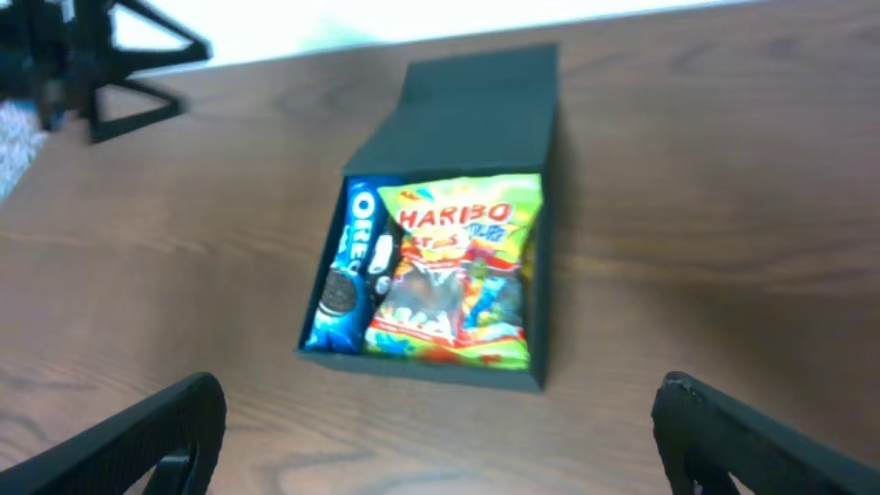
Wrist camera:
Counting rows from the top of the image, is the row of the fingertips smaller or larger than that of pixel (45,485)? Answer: The row number is smaller for the fingertips.
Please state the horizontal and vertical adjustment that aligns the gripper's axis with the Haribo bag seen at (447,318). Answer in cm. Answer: Aligning the claw with the Haribo bag seen at (447,318) in the tool frame takes 0.7 centimetres right and 12.1 centimetres down.
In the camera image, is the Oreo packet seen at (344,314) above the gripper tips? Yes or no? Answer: Yes.
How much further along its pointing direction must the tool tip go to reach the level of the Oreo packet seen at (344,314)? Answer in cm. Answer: About 23.8 centimetres along the axis.
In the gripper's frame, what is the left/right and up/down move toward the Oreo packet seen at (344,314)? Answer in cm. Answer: The sideways and vertical offset from the gripper's axis to the Oreo packet seen at (344,314) is 7.7 centimetres left and 13.2 centimetres down.
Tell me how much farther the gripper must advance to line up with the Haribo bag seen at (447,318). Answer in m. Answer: Roughly 0.215 metres.
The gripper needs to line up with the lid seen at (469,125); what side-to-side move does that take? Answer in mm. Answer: Roughly 32 millimetres right for the lid seen at (469,125).
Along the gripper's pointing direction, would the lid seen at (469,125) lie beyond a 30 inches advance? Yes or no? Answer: No.
